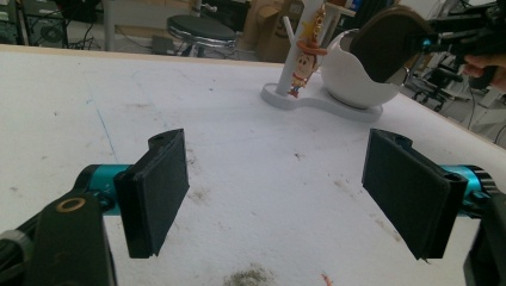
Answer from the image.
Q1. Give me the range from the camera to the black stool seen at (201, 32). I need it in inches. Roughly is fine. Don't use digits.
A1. Forty-two inches

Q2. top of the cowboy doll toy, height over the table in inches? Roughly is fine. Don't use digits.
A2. Four inches

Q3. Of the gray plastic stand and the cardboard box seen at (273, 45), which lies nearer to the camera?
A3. The gray plastic stand

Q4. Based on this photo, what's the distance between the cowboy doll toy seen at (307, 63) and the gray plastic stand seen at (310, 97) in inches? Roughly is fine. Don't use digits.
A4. Three inches

